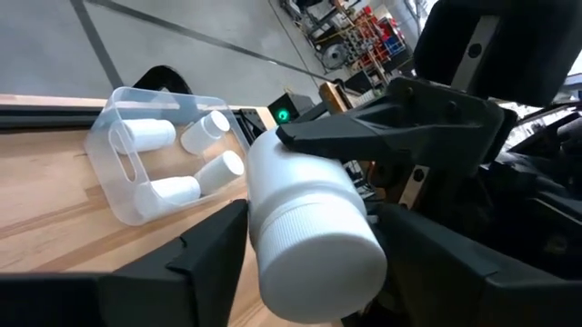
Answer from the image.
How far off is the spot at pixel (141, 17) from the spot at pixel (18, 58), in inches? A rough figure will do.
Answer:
Taking depth into account, the spot at pixel (18, 58) and the spot at pixel (141, 17) are 43 inches apart.
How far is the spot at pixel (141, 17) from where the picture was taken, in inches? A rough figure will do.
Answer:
The spot at pixel (141, 17) is at a depth of 84 inches.
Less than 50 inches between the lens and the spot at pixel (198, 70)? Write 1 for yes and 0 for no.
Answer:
0
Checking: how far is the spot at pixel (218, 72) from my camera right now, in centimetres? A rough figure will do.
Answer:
Along the camera's viewing axis, the spot at pixel (218, 72) is 269 centimetres out.
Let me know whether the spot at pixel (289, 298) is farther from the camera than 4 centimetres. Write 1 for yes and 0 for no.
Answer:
1
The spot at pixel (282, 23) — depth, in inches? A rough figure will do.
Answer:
The spot at pixel (282, 23) has a depth from the camera of 205 inches.
